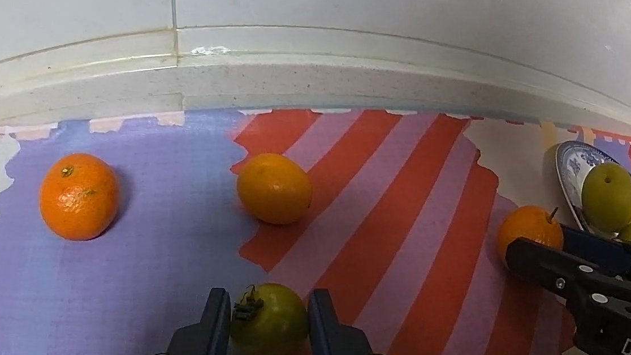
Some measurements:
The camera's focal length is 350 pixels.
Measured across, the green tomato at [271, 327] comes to 0.028 metres.
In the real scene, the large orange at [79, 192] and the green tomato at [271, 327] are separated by 0.099 metres, point to point.
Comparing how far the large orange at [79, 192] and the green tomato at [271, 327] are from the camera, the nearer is the green tomato.
